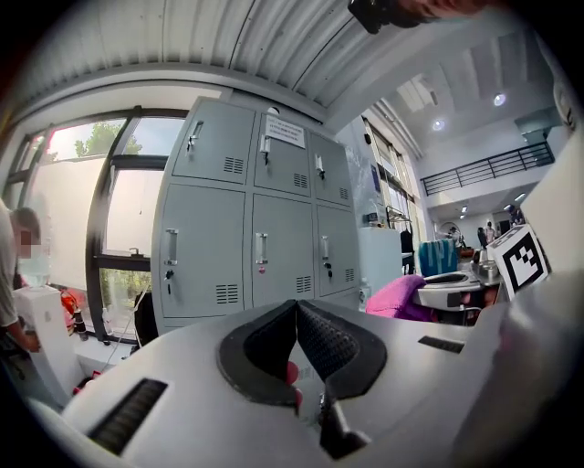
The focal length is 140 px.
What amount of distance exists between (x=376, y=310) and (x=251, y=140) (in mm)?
648

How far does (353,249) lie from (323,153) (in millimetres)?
554

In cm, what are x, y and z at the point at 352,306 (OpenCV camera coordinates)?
(32.1, 39.4, 65.6)

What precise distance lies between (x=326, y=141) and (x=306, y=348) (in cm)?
92.2

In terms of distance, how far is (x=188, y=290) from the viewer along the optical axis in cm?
32.9

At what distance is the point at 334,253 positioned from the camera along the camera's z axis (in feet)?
2.06

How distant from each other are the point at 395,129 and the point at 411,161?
70.94 inches

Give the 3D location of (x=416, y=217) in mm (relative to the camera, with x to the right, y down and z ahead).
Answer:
(4782, -631, 4260)

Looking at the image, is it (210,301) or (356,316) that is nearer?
(356,316)

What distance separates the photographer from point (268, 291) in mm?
452

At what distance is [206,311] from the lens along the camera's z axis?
1.129 feet

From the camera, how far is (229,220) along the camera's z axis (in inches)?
16.46

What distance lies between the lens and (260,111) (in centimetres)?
52.3

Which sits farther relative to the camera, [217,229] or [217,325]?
[217,229]

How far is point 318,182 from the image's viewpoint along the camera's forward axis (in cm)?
63.5

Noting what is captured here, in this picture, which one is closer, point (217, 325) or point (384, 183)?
point (217, 325)

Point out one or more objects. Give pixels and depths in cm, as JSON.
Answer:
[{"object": "cloth", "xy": [397, 297], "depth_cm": 14.0}]

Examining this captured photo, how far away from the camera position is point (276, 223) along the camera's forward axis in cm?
50.2
